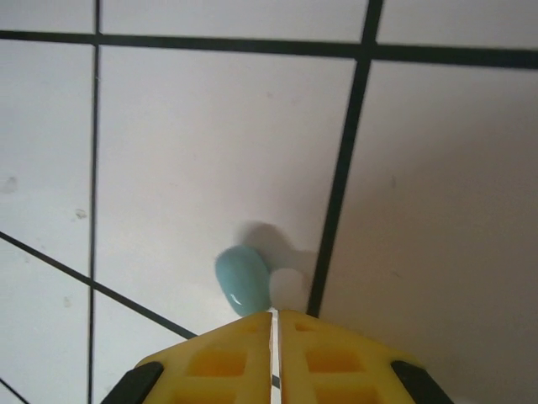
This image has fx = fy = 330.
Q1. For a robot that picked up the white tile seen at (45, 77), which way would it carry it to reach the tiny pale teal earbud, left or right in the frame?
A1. right

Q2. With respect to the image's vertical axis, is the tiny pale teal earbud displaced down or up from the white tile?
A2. down

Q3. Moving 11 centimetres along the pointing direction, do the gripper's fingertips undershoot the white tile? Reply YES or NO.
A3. NO

